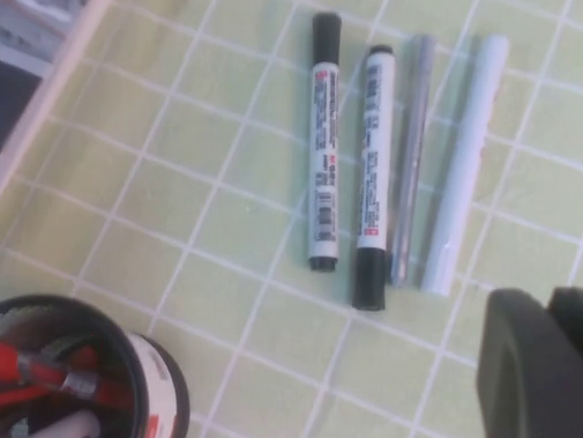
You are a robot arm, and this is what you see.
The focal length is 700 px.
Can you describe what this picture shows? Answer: Two markers, a thin silver stick and a white stick-shaped item lie side by side on a pale green surface with a white grid, with a dark round container in one corner and part of a gripper in another.
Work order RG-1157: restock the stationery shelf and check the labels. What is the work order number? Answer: The work order number is RG-1157.
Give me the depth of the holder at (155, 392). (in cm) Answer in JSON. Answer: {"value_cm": 29.6}
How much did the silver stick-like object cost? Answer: The photo can't show its price.
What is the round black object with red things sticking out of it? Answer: It is a cup-like holder with pens or similar items in it.
